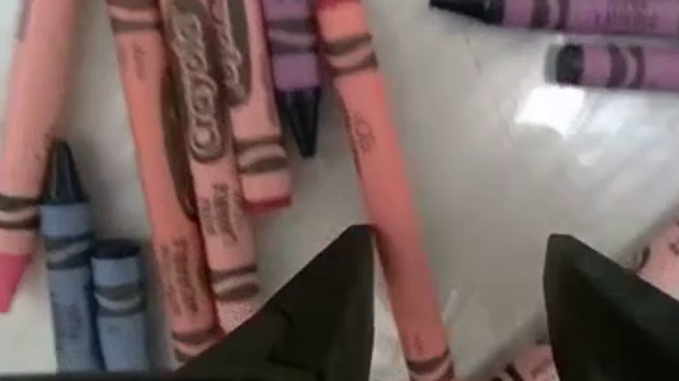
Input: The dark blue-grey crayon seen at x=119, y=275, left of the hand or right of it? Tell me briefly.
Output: Left, no doubt.
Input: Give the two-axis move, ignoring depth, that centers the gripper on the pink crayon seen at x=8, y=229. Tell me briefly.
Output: Just 7.8 centimeters to the left and 0.8 centimeters up.
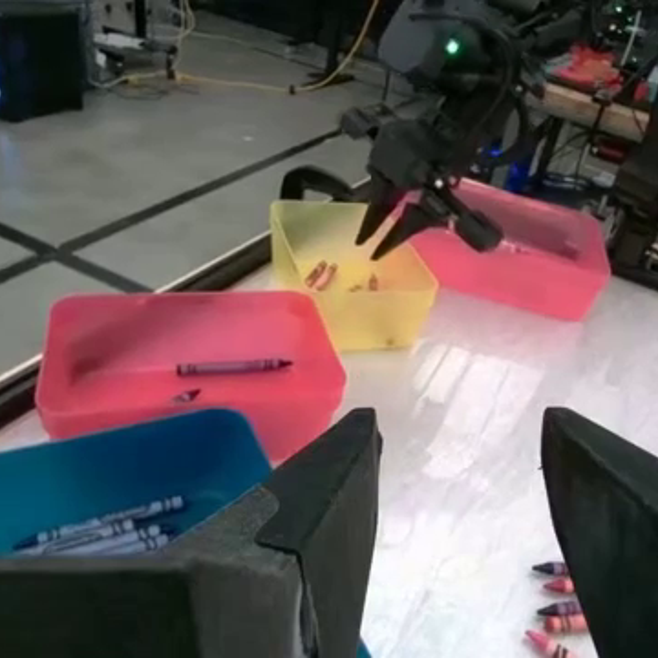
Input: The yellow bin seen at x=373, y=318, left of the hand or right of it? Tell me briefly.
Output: Left, no doubt.
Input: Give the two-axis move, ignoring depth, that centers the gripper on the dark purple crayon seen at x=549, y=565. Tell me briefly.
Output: Just 8.5 centimeters to the right and 22.4 centimeters down.
